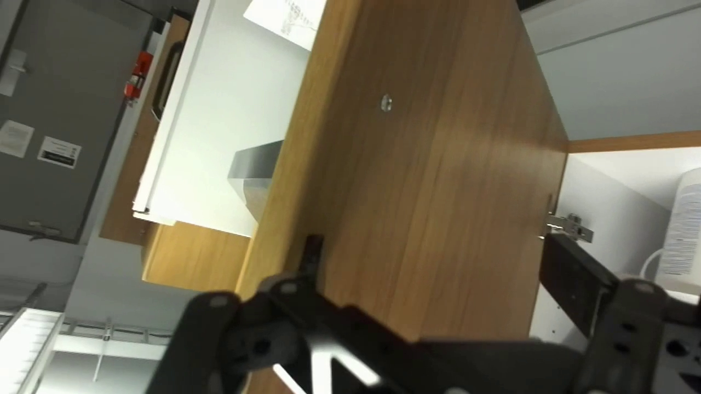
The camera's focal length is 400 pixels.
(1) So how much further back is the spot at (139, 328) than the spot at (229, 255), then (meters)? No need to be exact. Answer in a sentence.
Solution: Measured from the camera, the spot at (139, 328) sits behind the spot at (229, 255) by 0.7 metres.
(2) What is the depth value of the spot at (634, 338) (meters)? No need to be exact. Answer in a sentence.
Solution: Seen from the camera, the spot at (634, 338) lies at a depth of 0.1 metres.
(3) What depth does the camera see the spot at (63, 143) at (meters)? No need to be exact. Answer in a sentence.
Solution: In this image, the depth of the spot at (63, 143) is roughly 3.2 metres.
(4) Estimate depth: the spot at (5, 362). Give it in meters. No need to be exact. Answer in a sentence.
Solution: The distance from the camera to the spot at (5, 362) is 1.7 metres.
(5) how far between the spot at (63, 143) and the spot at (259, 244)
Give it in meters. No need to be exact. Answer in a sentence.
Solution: The segment joining the spot at (63, 143) and the spot at (259, 244) has a length of 3.9 metres.
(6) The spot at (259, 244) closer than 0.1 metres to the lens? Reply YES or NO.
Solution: NO
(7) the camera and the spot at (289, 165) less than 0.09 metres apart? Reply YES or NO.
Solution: NO
